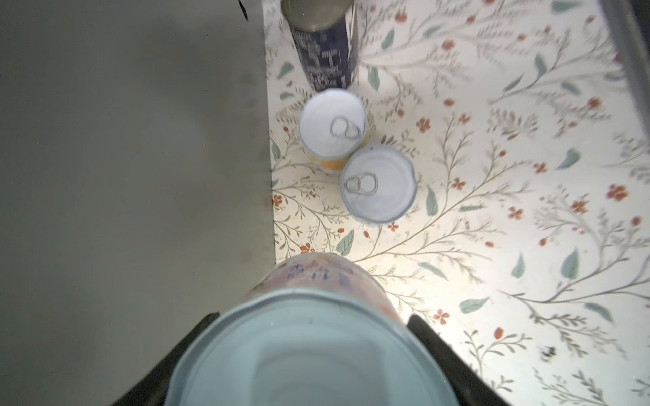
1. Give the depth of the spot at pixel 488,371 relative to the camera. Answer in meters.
about 0.234 meters
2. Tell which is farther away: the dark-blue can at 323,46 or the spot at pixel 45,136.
the dark-blue can at 323,46
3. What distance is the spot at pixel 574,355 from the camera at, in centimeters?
about 22.1 centimeters
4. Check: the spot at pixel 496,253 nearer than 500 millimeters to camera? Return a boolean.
true
